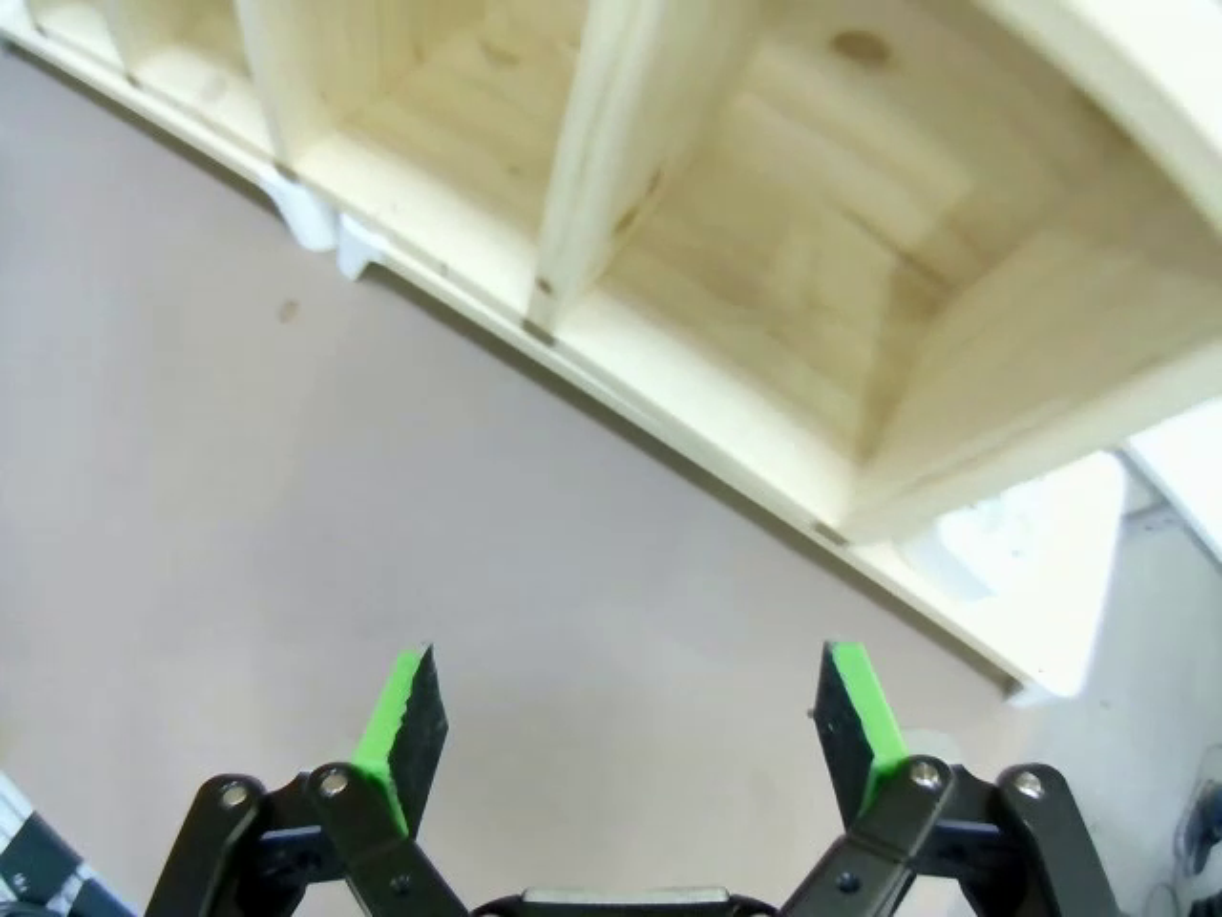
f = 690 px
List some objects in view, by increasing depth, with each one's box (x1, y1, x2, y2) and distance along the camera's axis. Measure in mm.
1. white plastic bracket: [336, 214, 388, 281]; 369 mm
2. white plastic bracket: [258, 166, 338, 252]; 384 mm
3. wooden cubby shelf: [0, 0, 1222, 693]; 400 mm

